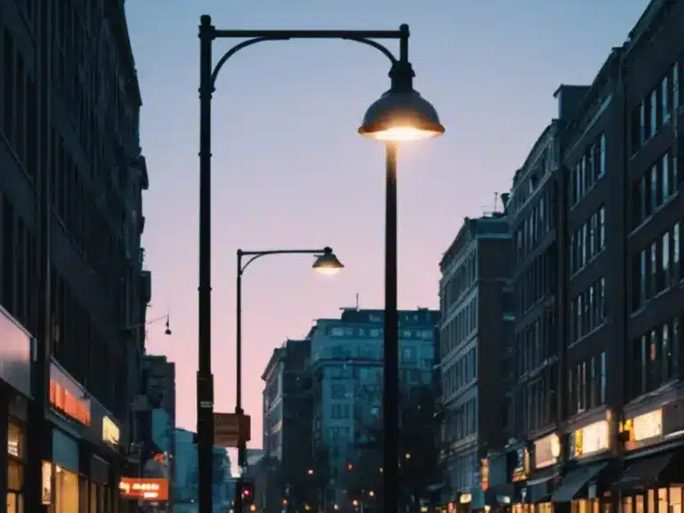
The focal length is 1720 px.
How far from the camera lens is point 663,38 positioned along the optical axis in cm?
5810

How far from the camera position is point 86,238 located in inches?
2251

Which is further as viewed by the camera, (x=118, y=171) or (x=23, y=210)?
(x=118, y=171)

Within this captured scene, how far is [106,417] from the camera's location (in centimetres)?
6033

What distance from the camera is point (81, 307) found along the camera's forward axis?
54295mm

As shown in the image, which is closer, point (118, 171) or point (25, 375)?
point (25, 375)

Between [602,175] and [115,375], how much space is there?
2141 cm

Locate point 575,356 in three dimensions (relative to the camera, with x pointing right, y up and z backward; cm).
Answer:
(993, -425, -7309)

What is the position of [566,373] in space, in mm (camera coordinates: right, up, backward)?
(9836, -5104, -75175)

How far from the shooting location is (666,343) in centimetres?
5661

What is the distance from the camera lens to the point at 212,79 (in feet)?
62.2

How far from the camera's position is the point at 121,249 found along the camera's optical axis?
76712 mm

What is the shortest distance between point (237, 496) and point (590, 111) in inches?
1395

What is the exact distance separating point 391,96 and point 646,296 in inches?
1792

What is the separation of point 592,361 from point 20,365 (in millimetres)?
37932

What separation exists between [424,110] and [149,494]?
43.6 m

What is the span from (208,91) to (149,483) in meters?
39.9

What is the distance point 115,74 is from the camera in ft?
236

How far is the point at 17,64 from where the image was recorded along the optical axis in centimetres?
3819

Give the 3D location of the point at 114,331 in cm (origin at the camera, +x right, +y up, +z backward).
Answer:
(-925, -303, -6980)
